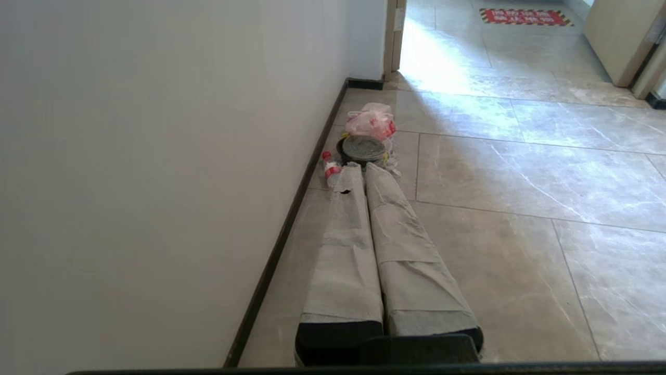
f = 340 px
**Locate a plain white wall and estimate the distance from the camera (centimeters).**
(155,157), 42.5 cm

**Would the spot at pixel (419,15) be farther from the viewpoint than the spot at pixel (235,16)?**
yep

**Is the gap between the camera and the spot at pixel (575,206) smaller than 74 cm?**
nope

